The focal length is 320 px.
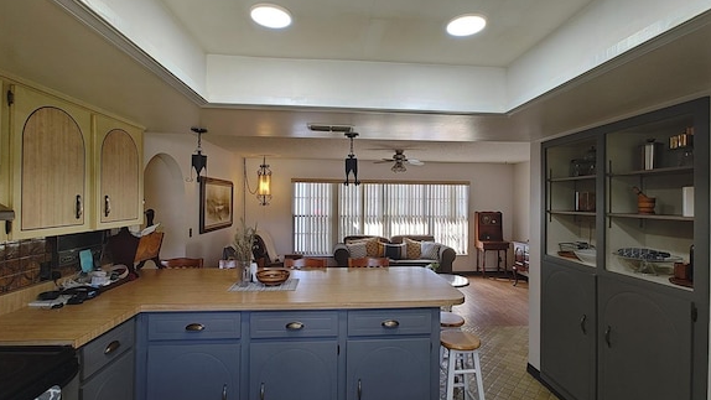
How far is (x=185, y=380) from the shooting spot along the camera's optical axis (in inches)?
74.1

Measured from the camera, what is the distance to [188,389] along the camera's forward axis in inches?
74.2

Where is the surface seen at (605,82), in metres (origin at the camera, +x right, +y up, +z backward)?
(1.16, 0.55, -1.48)

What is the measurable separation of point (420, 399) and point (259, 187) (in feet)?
16.9

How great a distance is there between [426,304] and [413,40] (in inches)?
58.4

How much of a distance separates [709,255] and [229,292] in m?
2.61

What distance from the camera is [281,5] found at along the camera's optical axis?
1373 mm

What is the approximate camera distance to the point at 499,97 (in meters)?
2.03

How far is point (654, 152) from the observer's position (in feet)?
6.69

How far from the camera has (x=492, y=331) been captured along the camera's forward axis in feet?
12.9

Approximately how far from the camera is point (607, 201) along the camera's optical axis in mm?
2195

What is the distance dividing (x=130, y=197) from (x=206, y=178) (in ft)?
7.07

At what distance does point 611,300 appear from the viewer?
2111 mm

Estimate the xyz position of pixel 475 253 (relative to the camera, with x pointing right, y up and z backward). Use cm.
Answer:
(263, -117, -705)

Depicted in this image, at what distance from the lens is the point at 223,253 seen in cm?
477

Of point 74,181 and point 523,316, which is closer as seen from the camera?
point 74,181

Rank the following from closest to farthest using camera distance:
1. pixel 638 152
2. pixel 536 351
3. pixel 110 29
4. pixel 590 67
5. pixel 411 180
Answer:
pixel 110 29 < pixel 590 67 < pixel 638 152 < pixel 536 351 < pixel 411 180

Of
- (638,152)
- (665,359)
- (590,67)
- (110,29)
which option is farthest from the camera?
(638,152)

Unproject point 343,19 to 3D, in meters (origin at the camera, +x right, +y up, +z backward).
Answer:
(-0.05, 0.83, -1.48)

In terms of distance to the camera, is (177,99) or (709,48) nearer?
(709,48)

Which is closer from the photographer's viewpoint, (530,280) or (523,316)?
(530,280)

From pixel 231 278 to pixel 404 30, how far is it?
2.10 m

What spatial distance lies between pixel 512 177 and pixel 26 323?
755cm
